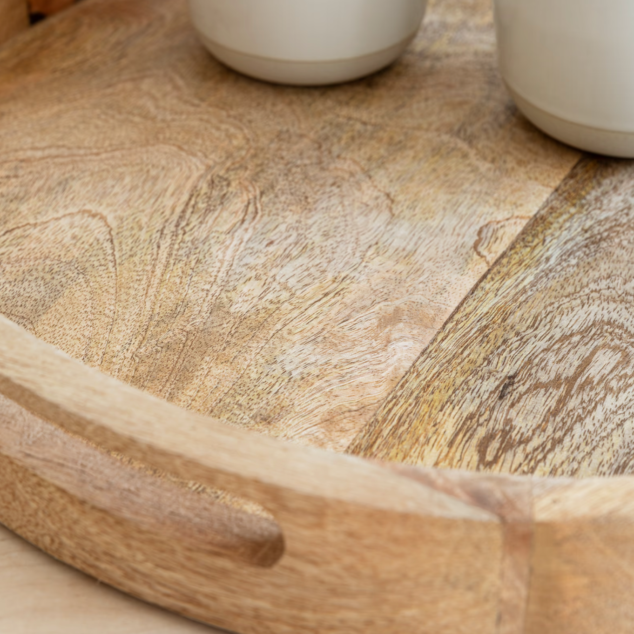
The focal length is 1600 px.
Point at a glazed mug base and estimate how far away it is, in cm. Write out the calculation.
Location: (306, 67)
Edges: (208, 50), (395, 60)
Size in the image = √((395 - 208)² + (60 - 50)²) = 187 px
Actual size ≈ 6.3 cm
Depth = focal length · actual size / size in the image = 1600 · 6.3 / 187 = 53.9 cm
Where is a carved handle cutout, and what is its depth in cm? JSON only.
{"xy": [114, 477], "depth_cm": 40.6}
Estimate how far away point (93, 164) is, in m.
0.515
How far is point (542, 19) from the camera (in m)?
0.480
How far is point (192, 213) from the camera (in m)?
0.496
